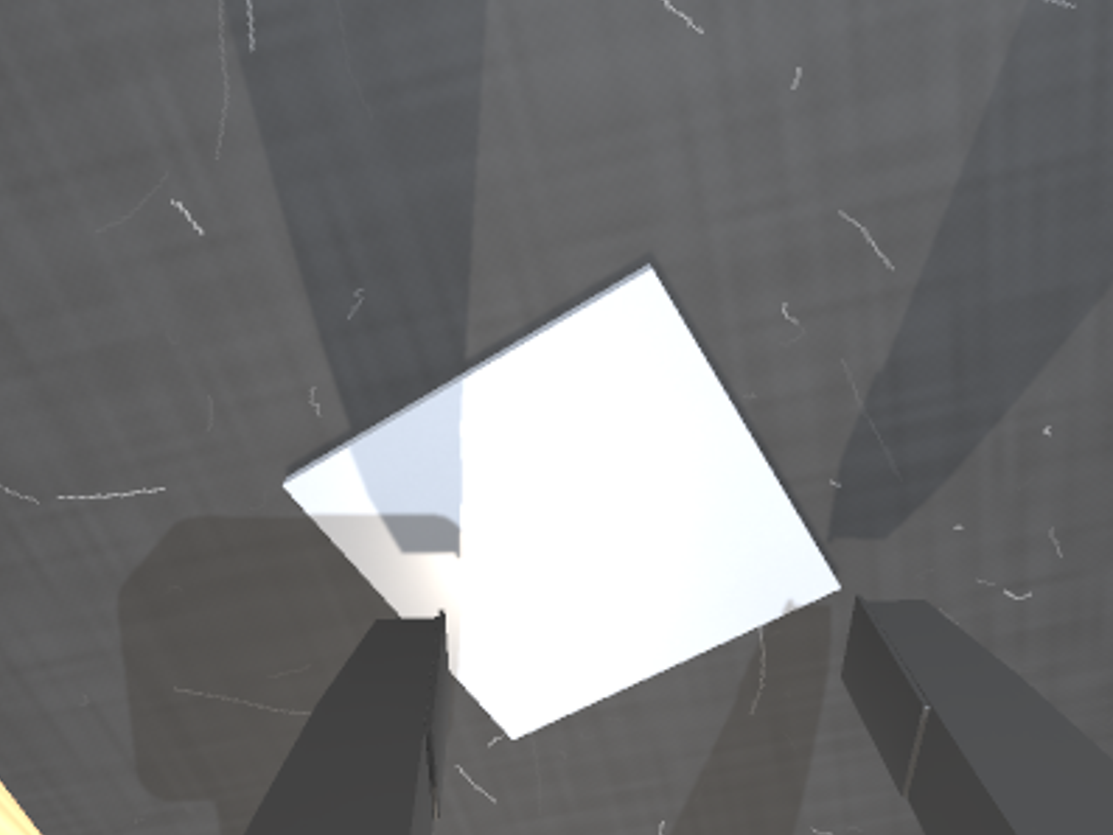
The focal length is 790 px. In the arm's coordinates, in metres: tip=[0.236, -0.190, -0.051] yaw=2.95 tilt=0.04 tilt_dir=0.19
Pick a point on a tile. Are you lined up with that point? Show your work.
Tile: pixel (570, 511)
Spot straight below the gripper: (637, 574)
Error right in the picture ~ -0.009 m
Error up in the picture ~ 0.011 m
Picture right, in the arm's axes = (cos(yaw), sin(yaw)) = (cos(2.95), sin(2.95)) = (-0.982, 0.190)
Picture up, in the arm's axes = (-sin(yaw), cos(yaw)) = (-0.190, -0.982)
Move = error right * picture right + error up * picture up = -0.009 * (-0.982, 0.190) + 0.011 * (-0.190, -0.982) = (0.007, -0.013) m
Goal = tip + move = (0.236, -0.190) + (0.007, -0.013) = (0.243, -0.203) m
Length of the move = sqrt(0.007**2 + (-0.013)**2) = 0.015 m
Lined up (within 0.02 m)? 0.015 < 0.02, so yes
